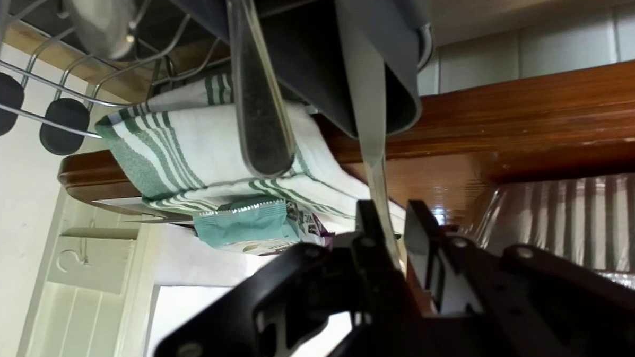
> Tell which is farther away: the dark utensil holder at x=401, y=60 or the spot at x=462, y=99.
the spot at x=462, y=99
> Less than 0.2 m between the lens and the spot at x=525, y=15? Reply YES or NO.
NO.
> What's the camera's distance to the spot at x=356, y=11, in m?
Estimated at 0.131 m.
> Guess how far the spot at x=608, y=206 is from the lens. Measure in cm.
Its depth is about 21.5 cm.
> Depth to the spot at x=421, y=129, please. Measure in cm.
Close to 24.7 cm.
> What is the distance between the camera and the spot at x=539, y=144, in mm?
It's about 221 mm away.
